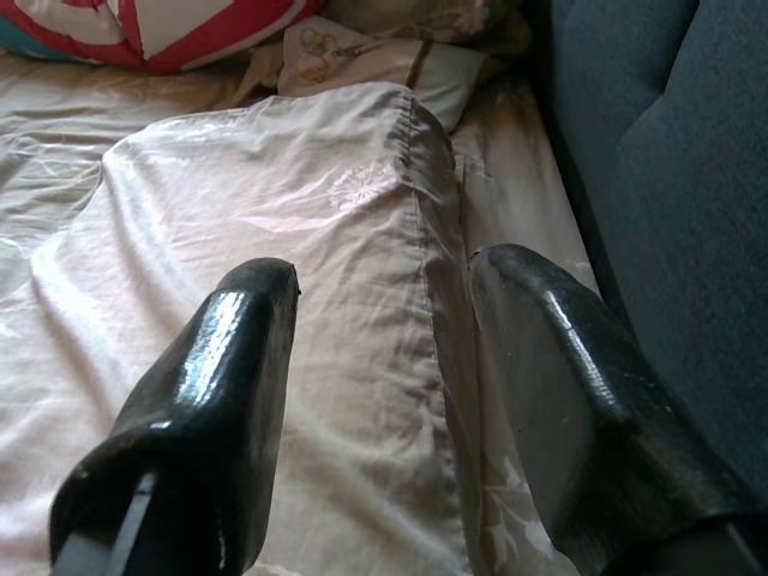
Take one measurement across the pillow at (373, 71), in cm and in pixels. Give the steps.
Actual size ≈ 27.3 cm
Edge pixels: (285, 52), (470, 92)
Size in pixels = sqrt((470 - 285)^2 + (92 - 52)^2) = 189 px
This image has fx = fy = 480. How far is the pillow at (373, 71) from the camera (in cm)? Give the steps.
Depth = focal length * actual size / size in pixels = 480 * 27.3 / 189 = 69.3 cm
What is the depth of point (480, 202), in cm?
57.0
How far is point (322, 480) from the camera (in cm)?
23.4
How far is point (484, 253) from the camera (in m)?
0.10
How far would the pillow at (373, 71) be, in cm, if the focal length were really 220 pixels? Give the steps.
Depth = focal length * actual size / size in pixels = 220 * 27.3 / 189 = 31.8 cm
